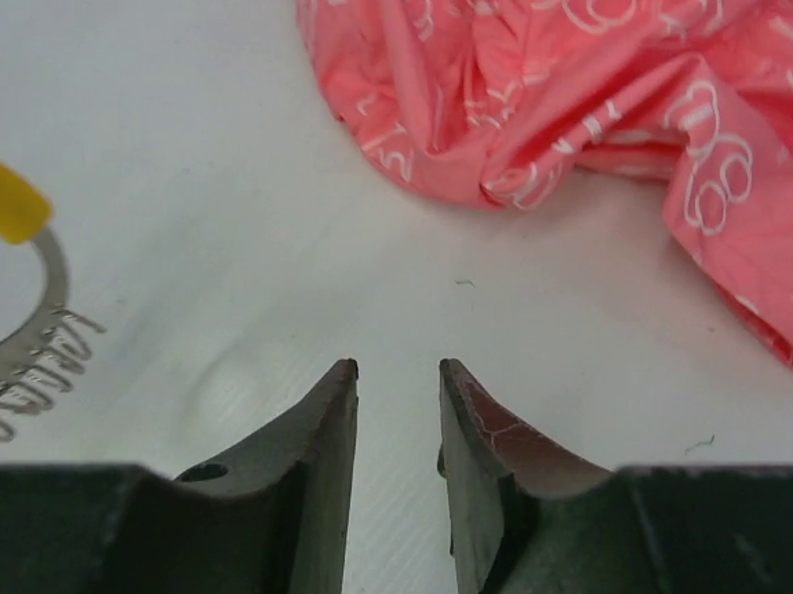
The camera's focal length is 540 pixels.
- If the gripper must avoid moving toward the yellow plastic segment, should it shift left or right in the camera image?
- Right
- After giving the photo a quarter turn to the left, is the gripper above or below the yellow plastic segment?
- Above
